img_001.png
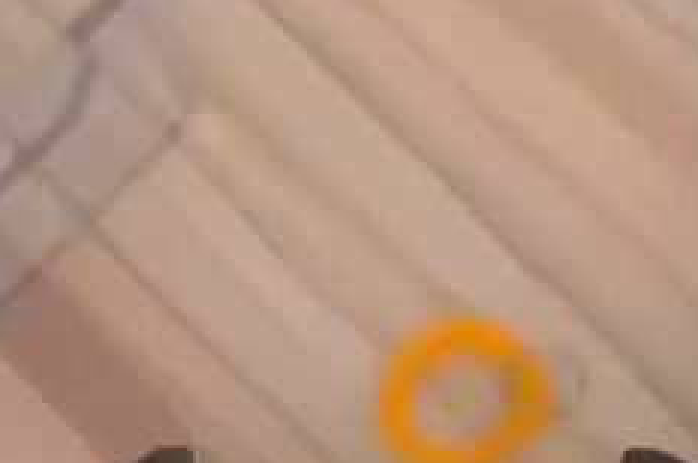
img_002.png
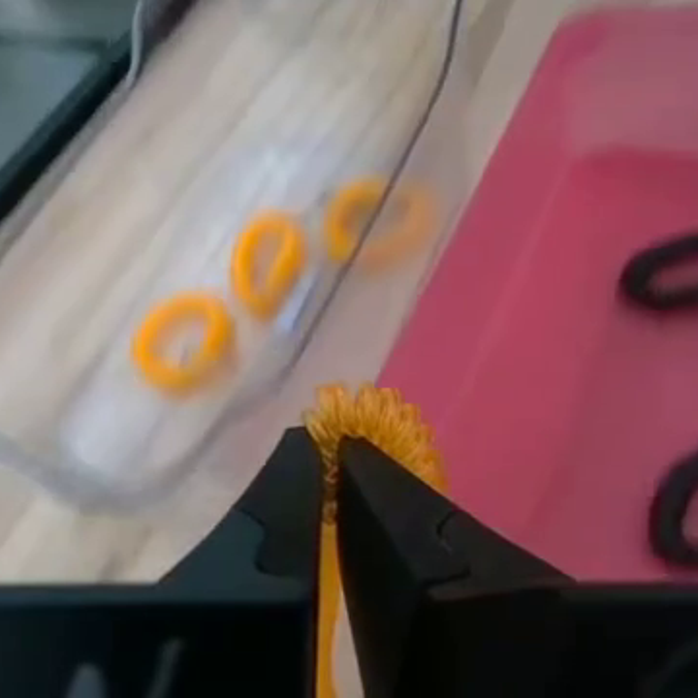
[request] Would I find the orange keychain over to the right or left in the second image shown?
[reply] Left
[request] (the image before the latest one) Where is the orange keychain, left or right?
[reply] Right
